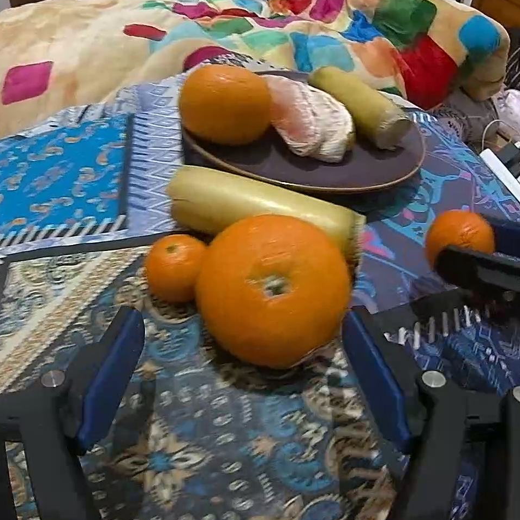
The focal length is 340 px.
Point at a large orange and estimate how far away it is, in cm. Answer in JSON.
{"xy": [274, 290], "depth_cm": 11.6}
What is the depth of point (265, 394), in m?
0.130
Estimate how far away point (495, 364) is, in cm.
13.2
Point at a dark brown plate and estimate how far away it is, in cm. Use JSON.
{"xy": [353, 170], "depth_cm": 22.9}
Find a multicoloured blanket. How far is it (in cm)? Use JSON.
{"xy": [135, 36], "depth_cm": 49.7}
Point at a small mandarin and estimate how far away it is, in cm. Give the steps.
Location: (175, 268)
Edge pixels: (164, 301), (181, 234)
Apparent size = sqrt((181 - 164)^2 + (301 - 234)^2) = 69 px
Real size ≈ 3.3 cm
Distance from the camera = focal length * real size / apparent size = 340 * 3.3 / 69 = 16.3 cm
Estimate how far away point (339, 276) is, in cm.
12.3
